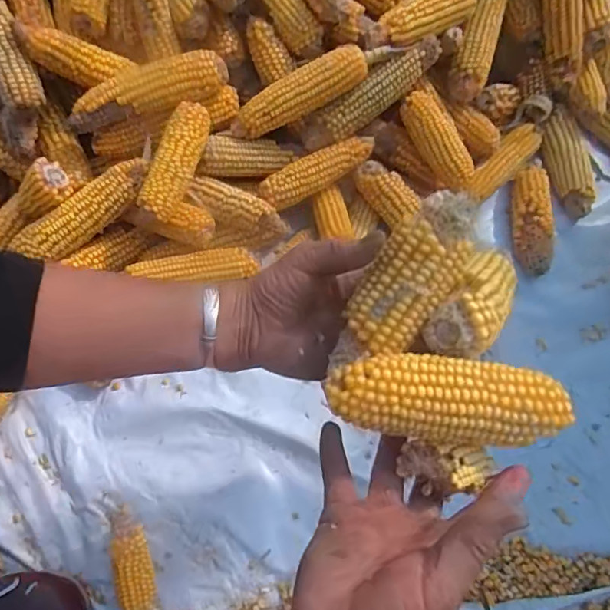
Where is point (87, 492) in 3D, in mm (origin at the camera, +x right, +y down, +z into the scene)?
(-270, 235, 578)

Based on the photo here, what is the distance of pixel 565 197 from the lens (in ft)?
2.393

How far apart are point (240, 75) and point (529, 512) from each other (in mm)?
669

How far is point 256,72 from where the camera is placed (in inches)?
26.65

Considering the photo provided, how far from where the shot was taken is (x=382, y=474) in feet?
1.014

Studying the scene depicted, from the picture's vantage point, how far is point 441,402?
27.1 cm

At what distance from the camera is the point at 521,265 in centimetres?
69.3

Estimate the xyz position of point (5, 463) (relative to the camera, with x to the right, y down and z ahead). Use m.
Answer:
(-0.389, 0.208, 0.601)

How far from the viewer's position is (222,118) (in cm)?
66.6

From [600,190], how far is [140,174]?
25.38 inches

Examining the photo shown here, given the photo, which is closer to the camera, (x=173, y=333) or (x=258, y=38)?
(x=173, y=333)

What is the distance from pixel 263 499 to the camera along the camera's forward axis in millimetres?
594

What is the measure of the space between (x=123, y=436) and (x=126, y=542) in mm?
134

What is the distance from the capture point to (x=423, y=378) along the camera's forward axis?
0.273 metres

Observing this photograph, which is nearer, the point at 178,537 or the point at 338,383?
the point at 338,383

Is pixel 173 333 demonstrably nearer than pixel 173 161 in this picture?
Yes

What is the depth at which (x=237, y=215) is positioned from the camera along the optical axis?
25.12 inches

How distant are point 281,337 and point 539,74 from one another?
2.063 ft

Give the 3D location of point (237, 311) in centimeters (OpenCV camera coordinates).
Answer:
(-4.6, 0.6, 32.5)

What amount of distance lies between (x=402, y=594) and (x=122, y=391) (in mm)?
508

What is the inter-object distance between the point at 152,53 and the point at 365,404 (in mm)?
558

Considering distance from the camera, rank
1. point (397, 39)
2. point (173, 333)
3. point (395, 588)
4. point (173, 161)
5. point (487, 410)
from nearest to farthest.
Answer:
point (395, 588) < point (487, 410) < point (173, 333) < point (173, 161) < point (397, 39)

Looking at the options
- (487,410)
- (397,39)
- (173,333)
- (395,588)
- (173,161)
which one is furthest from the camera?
(397,39)
